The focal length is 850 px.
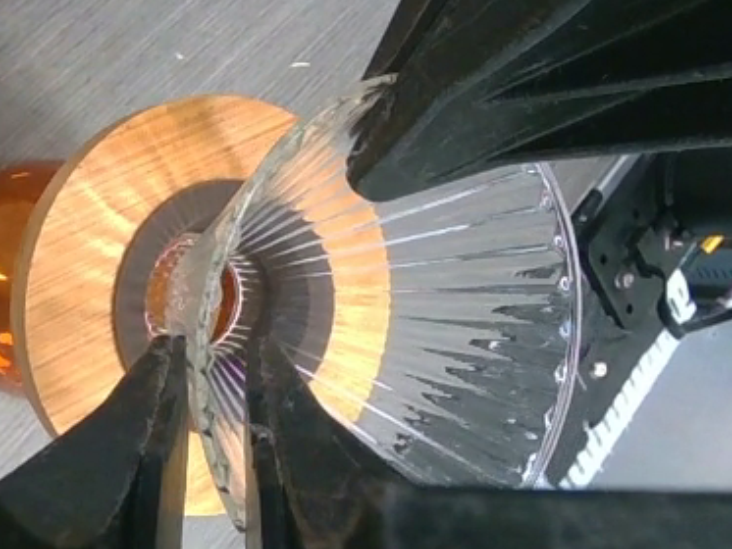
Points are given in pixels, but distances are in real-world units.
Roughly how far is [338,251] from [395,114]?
0.050 metres

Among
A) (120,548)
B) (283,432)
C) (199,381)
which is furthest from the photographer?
(199,381)

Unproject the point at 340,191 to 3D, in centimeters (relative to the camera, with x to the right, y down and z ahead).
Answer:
(-0.6, -1.8, 17.9)

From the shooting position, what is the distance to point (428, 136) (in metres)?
0.150

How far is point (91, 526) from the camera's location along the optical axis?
0.065 metres

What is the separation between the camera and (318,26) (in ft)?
1.271

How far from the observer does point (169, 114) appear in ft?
0.619

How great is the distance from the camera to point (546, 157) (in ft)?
0.534

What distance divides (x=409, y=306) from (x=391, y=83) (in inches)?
2.47

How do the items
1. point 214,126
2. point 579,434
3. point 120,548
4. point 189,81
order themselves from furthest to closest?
point 579,434, point 189,81, point 214,126, point 120,548

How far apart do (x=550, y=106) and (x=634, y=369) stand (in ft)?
1.424

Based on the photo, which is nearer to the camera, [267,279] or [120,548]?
[120,548]

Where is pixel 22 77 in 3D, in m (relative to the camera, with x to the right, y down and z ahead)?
(-0.128, -0.074, 0.299)

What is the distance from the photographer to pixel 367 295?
0.195 metres

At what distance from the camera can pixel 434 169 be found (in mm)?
166

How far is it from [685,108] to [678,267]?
442 mm

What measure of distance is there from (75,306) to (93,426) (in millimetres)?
86

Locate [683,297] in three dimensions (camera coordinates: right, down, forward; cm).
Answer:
(19.8, 1.4, 57.9)

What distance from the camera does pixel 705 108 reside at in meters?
0.149

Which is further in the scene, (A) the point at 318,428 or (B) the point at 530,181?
(B) the point at 530,181

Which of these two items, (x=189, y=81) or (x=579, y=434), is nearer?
(x=189, y=81)

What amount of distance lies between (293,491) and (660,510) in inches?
1.97

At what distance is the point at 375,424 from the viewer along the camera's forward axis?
0.649 ft
